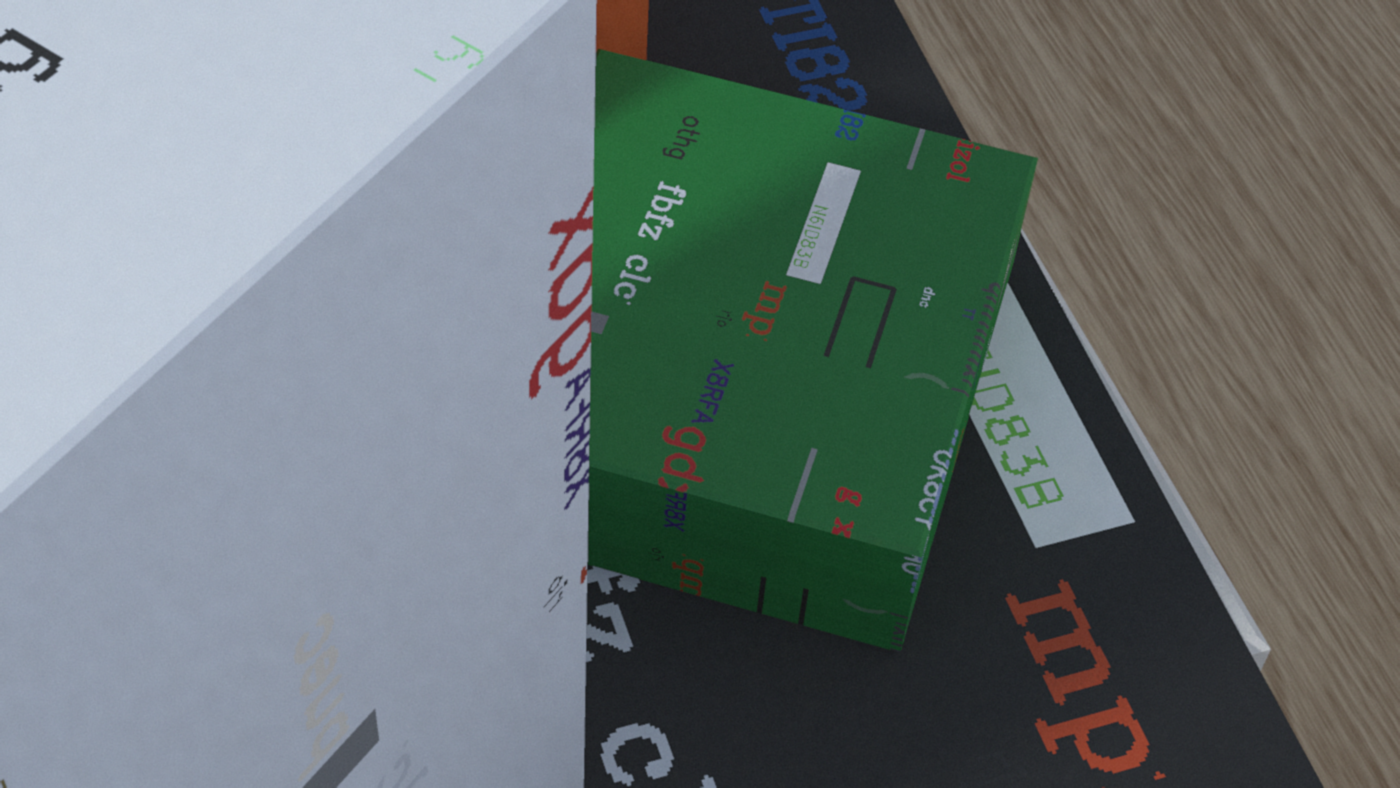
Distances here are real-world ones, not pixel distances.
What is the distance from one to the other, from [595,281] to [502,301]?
134 millimetres

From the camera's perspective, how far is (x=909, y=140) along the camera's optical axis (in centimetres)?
38.7

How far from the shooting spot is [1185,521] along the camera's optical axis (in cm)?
37.7

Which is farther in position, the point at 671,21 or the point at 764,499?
the point at 671,21

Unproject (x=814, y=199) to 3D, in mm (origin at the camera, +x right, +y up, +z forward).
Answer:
(19, 32, 378)

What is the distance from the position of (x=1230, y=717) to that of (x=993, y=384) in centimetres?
7.1

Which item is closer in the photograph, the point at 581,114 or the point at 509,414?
the point at 581,114

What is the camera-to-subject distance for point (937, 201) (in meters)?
0.379

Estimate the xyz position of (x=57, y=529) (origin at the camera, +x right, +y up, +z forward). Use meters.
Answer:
(-0.051, -0.011, 0.182)

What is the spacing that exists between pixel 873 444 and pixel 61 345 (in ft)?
0.599

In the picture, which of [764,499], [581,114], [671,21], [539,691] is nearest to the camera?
[581,114]

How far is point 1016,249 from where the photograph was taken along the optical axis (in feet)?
1.330

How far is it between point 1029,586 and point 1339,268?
1.226 metres

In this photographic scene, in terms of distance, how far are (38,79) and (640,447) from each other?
0.157m

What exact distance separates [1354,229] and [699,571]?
128.2 centimetres

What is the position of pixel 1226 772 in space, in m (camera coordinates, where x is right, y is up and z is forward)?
(0.080, -0.057, 0.349)

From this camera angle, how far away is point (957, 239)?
0.374 m

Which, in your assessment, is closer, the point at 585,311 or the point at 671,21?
the point at 585,311

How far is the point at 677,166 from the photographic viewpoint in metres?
0.381

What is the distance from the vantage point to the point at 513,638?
0.282 metres

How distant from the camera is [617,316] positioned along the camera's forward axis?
0.361 metres

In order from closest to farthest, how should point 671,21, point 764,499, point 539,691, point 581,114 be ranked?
1. point 581,114
2. point 539,691
3. point 764,499
4. point 671,21

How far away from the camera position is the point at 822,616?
1.170 ft
